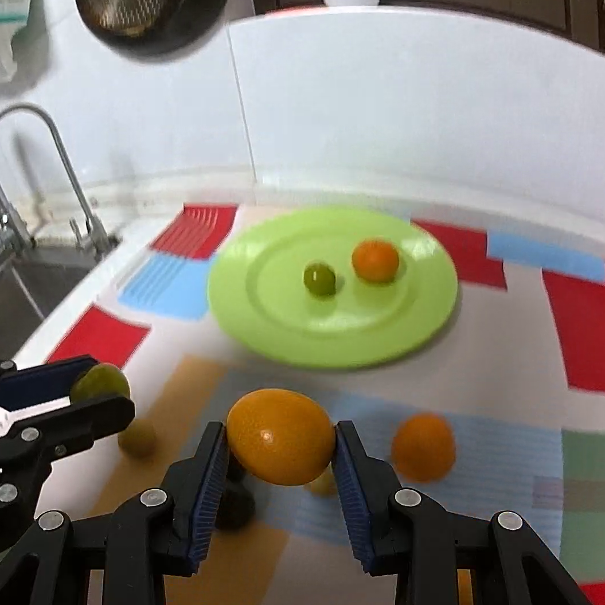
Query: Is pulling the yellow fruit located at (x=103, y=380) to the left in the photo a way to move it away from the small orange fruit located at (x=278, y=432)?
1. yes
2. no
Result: 1
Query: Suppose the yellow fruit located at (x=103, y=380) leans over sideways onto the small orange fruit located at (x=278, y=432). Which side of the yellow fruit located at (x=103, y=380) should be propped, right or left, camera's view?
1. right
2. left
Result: 1
